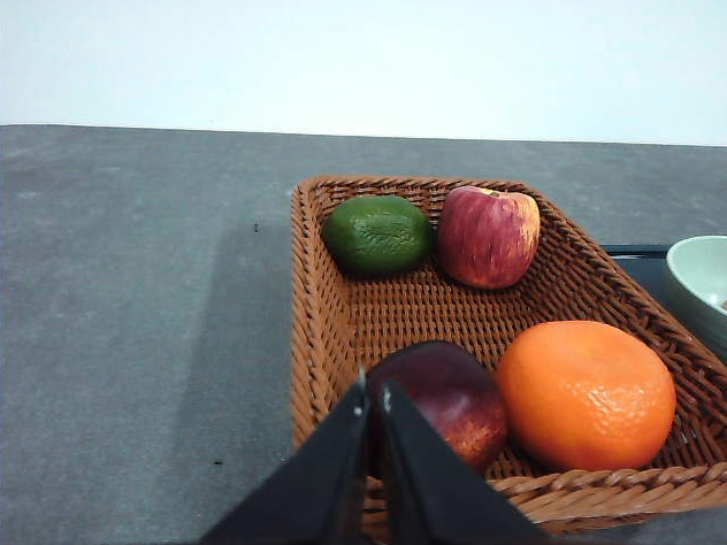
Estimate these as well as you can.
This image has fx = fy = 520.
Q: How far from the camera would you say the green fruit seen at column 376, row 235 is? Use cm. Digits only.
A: 35
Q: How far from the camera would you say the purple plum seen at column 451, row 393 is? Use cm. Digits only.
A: 21
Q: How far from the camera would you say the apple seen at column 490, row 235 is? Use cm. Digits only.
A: 34
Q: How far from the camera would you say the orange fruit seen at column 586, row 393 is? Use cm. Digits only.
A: 21
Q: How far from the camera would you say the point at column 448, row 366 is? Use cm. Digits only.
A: 22
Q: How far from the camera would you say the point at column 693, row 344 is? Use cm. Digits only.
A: 25
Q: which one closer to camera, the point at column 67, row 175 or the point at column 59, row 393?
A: point at column 59, row 393
